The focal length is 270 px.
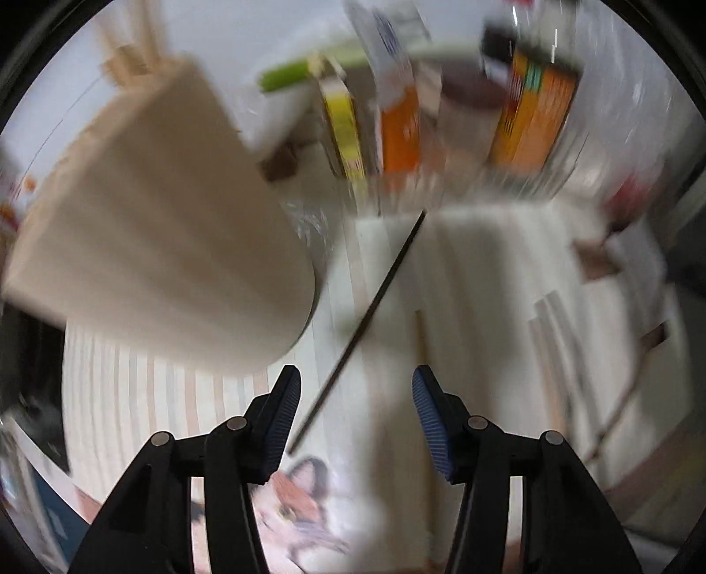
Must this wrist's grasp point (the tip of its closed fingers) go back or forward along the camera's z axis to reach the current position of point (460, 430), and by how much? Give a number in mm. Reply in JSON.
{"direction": "back", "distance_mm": 56}

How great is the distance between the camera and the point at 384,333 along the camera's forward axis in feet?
0.729

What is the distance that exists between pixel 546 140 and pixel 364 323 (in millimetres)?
237

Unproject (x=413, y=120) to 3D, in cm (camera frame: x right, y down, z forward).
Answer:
(4.5, -14.3, 17.3)

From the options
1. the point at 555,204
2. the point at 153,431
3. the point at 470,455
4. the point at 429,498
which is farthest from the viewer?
the point at 555,204

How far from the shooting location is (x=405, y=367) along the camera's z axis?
21.2cm

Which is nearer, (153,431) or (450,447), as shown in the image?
(450,447)

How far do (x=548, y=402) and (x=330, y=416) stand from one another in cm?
19.8

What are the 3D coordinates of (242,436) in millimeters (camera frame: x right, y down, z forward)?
(-35, 42, 71)

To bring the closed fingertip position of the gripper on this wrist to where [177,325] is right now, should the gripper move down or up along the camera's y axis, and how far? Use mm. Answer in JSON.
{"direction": "up", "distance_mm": 23}

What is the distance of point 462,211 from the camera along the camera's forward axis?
25.3cm

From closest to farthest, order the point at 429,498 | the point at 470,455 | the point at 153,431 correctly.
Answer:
the point at 470,455
the point at 429,498
the point at 153,431

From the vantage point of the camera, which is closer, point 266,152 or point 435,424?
point 435,424

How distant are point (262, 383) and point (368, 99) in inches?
9.46

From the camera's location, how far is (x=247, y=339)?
0.172 metres

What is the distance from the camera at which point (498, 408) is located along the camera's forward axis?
0.193m

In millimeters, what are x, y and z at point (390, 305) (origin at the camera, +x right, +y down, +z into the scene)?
(30, 3, 229)

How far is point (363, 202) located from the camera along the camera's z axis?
235 mm

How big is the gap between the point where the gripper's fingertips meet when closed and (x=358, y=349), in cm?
8.9

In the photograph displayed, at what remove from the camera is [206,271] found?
0.373ft

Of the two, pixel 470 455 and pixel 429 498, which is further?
pixel 429 498

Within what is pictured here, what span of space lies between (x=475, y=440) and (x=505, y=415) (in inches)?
6.30

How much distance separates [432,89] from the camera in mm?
153

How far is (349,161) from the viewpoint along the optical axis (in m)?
0.192

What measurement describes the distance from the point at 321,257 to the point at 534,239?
0.743 feet

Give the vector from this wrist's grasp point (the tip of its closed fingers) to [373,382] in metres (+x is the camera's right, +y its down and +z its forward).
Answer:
(0.015, 0.030, 0.080)

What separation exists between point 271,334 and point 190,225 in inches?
4.33
